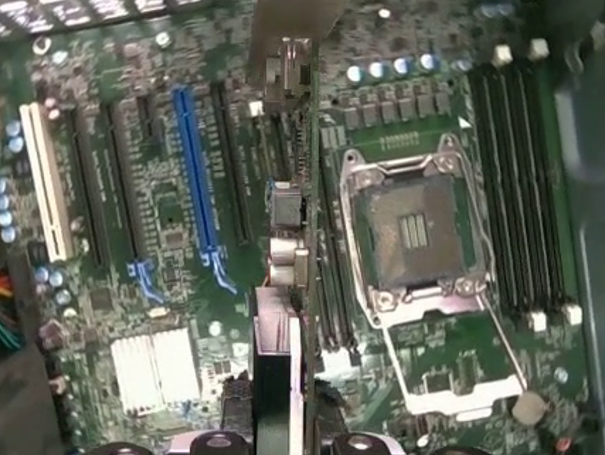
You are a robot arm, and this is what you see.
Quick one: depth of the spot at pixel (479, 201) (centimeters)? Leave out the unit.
32.8
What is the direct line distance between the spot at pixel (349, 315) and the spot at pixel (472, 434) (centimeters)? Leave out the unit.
10.4
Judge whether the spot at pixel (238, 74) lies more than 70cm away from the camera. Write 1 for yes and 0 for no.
0
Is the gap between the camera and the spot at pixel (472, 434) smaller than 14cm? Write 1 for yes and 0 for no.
0
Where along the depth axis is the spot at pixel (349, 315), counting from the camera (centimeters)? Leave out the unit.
32.2
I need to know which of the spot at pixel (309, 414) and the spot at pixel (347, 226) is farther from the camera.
spot at pixel (347, 226)
